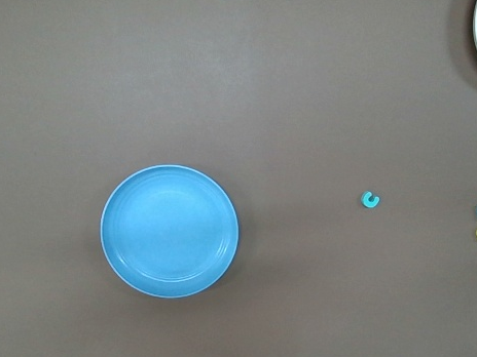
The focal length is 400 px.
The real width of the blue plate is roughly 202mm.
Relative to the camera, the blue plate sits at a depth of 598mm.
